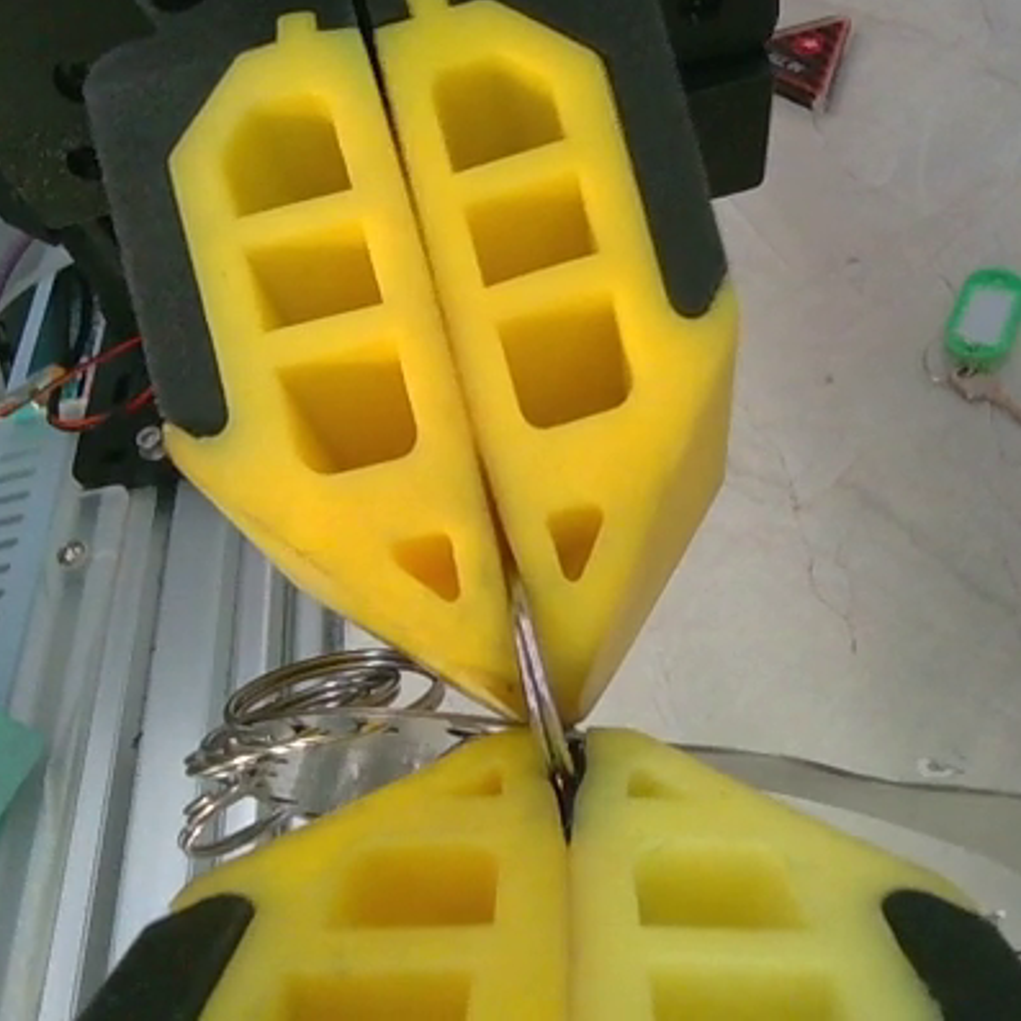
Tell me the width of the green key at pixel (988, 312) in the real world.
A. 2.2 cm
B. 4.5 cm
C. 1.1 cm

A. 2.2 cm

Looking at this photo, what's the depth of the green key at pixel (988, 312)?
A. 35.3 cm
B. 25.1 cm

A. 35.3 cm

